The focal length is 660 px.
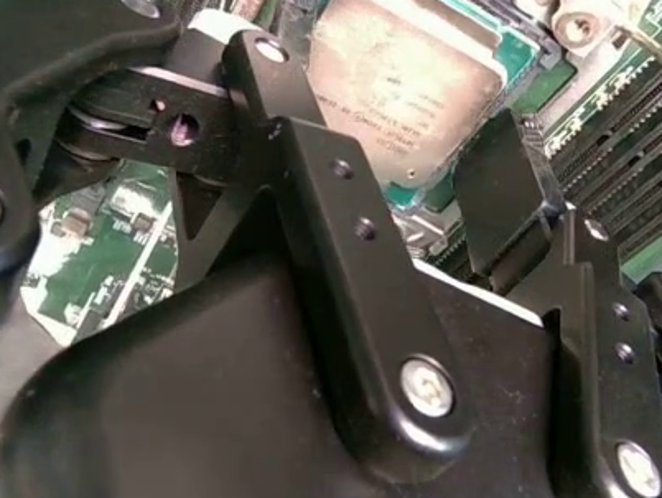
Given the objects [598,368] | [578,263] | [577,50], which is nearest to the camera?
[598,368]

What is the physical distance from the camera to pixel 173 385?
6.4cm

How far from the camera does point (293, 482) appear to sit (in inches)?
2.48

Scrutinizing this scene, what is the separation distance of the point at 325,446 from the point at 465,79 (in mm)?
92

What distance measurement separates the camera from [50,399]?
0.197ft

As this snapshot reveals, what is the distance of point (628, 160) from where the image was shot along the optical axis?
0.15 meters

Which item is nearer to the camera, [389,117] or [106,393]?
[106,393]

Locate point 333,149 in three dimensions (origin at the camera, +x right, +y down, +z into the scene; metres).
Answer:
(0.000, -0.014, 0.092)

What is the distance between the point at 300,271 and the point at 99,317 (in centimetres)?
16.0

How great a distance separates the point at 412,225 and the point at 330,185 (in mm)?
89

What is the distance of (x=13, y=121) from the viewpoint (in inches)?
3.07

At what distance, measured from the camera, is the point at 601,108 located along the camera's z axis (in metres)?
0.14

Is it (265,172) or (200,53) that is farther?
(200,53)

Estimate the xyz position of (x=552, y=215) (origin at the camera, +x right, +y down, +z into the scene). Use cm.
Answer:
(4.3, -0.7, 12.5)

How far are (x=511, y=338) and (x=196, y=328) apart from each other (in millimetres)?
46

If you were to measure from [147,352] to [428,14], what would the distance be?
0.303 ft

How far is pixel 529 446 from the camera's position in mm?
80

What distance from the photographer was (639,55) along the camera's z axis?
136mm

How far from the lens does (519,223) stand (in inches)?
5.09

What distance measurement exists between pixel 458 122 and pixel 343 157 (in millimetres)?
60

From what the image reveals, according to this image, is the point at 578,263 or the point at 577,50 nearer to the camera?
the point at 578,263

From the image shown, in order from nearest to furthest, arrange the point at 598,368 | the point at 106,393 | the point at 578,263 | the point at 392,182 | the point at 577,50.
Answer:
the point at 106,393, the point at 598,368, the point at 578,263, the point at 577,50, the point at 392,182

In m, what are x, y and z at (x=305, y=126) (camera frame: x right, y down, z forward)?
(-0.004, -0.018, 0.093)
